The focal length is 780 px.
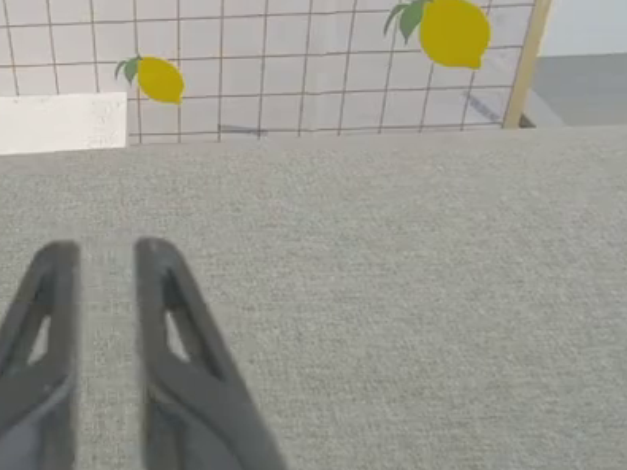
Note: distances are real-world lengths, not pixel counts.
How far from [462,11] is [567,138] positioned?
52.8 cm

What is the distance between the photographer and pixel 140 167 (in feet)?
1.359

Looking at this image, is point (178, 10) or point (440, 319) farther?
point (178, 10)

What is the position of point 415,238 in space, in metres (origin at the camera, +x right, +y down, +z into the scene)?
(0.042, 0.001, 0.378)

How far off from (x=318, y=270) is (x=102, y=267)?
0.093 meters

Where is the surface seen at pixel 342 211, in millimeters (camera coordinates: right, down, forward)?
(12, -12, 391)

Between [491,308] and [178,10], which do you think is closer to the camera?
[491,308]

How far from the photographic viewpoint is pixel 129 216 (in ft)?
1.231

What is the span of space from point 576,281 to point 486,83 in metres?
0.697

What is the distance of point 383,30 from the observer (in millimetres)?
955

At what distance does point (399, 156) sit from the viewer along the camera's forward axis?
0.444 meters

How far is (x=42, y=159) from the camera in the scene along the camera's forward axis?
416 millimetres

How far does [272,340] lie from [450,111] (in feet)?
2.502

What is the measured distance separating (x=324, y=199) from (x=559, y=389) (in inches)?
5.46

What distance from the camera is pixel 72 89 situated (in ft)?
3.023

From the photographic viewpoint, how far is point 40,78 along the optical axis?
2.967ft

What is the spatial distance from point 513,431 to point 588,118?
1098mm

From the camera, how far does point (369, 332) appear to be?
1.064 ft

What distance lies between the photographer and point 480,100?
1.038 metres

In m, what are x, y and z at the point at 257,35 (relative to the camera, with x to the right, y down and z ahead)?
(-0.064, -0.234, 0.929)
